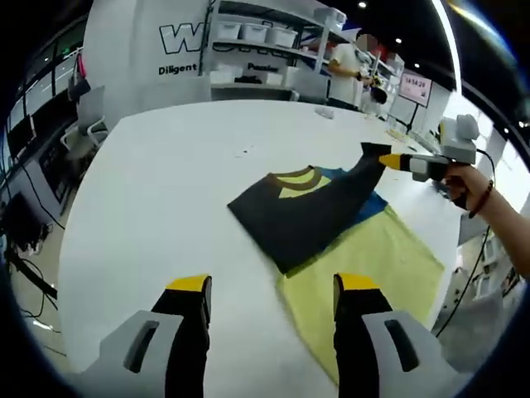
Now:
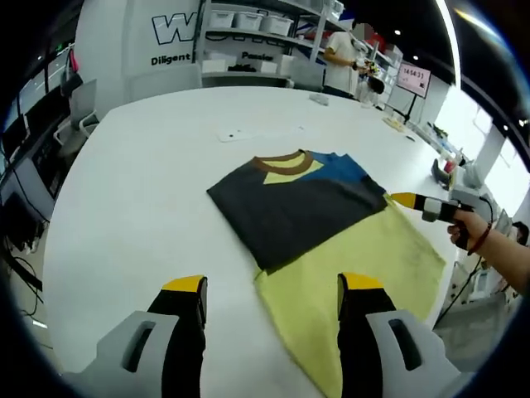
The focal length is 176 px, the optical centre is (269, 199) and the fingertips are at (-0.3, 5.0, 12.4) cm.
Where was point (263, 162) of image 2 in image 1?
[278, 178]
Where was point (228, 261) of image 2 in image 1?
[252, 268]
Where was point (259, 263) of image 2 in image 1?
[280, 268]
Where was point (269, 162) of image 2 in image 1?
[283, 178]
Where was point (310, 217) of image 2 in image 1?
[320, 227]
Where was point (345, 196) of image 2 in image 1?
[350, 206]
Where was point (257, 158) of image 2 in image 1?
[272, 174]
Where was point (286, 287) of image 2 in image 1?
[304, 288]
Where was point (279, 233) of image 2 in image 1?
[295, 242]
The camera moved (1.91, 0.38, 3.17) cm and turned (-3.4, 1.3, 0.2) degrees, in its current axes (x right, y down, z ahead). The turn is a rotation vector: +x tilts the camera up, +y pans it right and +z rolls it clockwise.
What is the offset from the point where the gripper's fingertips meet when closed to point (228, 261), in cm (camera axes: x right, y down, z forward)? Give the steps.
Match in image 1: (252, 268)
Lens distortion: small
Corrected for the turn = (252, 268) rotated by (3.4, -1.3, -0.2) degrees = (249, 256)
Parallax in x = 249 − 228 = 21 px
Pixels from centre = 249 − 269 = -20 px
Depth = (focal length × move right − pixels from centre × move ahead) / parallax = (176 × 1.91 − (-20) × 3.17) / 21 = (336.16 − (-63.4)) / 21 = 399.56 / 21 = 19.0 cm
Right of the camera ≈ -4.6 cm
Down from the camera ≈ 7.2 cm
From the fingertips = (right, down, depth) − fingertips = (-4.6, 7.2, 19.0) − (-0.3, 5.0, 12.4) = (-4.3, 2.2, 6.6) cm
If I closed now, would that point be between the fingertips? no
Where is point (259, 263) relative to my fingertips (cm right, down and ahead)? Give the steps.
Match in image 1: (280, 268)
Lens distortion: too large to triangulate
Depth by eye ≈ 19.7 cm
Right of the camera ≈ -1.2 cm
Down from the camera ≈ 7.5 cm
From the fingertips = (right, down, depth) − fingertips = (-1.2, 7.5, 19.7) − (-0.3, 5.0, 12.4) = (-0.9, 2.5, 7.3) cm
If I closed now, would that point be between the fingertips? no
